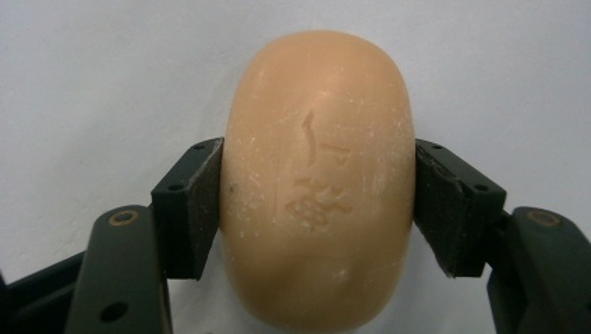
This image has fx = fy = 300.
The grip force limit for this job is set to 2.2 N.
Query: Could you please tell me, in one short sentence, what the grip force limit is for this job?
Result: The grip force limit is 2.2 N.
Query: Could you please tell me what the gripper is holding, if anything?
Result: A peach-coloured bar of soap
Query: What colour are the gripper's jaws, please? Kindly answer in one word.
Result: Black
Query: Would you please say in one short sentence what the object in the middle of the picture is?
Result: It looks like a rounded bar of soap with marks pressed into its surface.
Query: Is the surface at 311,304 at a shallower depth than the surface at 548,21? Answer yes or no.
Result: yes
Query: Give me the depth of the peach soap bar seen at 318,173. (Unit: centimeters)
Result: 7.3 centimeters
Query: Depth check: is the surface at 523,237 in front of the surface at 22,109 from the camera's point of view? Answer yes or no.
Result: yes
